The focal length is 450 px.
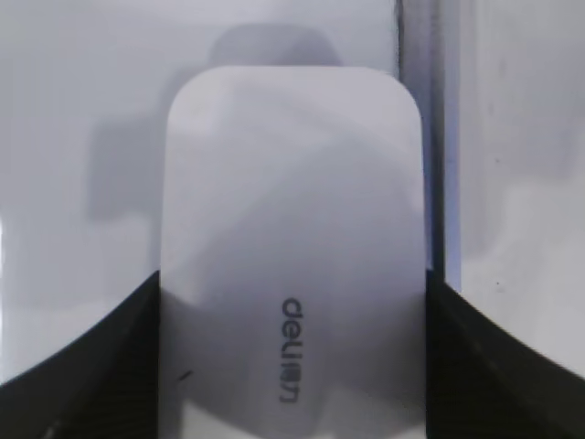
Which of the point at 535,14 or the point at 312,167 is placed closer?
the point at 312,167

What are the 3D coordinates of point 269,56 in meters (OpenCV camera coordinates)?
(-0.008, -0.048, 0.147)

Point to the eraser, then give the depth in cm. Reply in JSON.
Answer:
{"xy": [293, 210], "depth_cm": 10.3}

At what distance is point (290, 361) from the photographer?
0.328 feet

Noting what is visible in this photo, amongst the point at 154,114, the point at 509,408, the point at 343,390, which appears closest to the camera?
the point at 509,408

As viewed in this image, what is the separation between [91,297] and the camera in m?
0.150

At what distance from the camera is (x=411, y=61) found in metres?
0.146

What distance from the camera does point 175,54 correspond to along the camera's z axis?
0.487ft

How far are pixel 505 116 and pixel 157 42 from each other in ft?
0.387

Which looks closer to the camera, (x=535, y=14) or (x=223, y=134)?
(x=223, y=134)

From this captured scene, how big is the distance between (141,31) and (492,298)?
0.147 m

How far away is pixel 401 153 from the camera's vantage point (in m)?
0.106

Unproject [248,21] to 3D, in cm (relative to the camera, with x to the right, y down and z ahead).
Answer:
(-1.5, -5.9, 14.7)

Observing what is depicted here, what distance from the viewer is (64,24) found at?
14.9 cm

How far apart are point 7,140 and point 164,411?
0.106 meters

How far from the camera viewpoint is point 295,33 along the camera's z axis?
147 millimetres

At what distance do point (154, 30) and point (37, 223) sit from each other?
0.244 feet

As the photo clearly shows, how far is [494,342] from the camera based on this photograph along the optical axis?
0.265 ft
